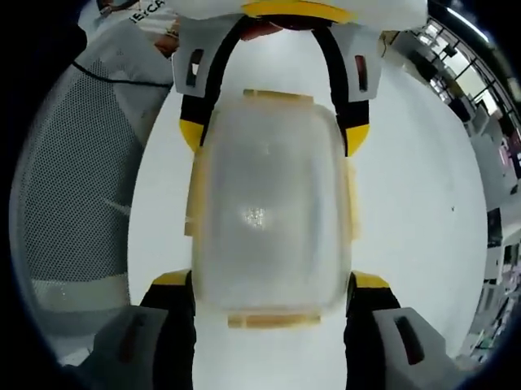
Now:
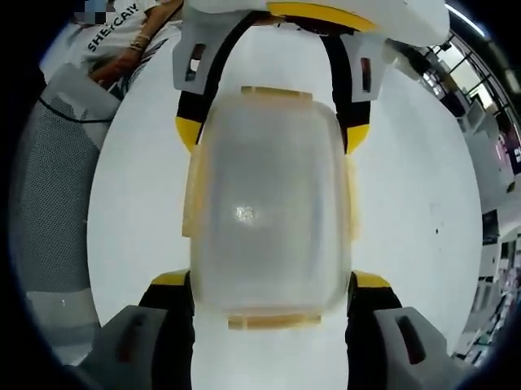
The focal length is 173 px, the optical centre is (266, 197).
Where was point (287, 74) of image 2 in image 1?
hidden
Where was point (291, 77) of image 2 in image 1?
hidden
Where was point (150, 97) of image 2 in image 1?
hidden
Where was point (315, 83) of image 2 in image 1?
hidden
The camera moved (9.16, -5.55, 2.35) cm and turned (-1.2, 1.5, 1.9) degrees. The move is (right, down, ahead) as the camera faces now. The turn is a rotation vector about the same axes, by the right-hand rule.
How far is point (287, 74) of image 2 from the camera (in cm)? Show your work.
In image 1: hidden, so can't triangulate
Estimated depth ~ 22.7 cm
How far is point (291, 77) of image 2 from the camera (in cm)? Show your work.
In image 1: hidden, so can't triangulate
Estimated depth ~ 22.5 cm
